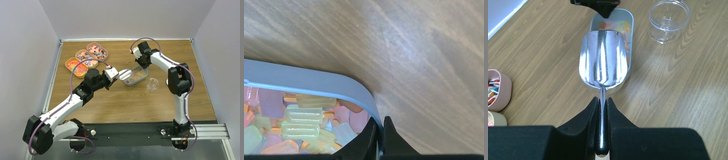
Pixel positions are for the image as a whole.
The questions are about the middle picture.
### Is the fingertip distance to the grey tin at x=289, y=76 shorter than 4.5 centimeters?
no

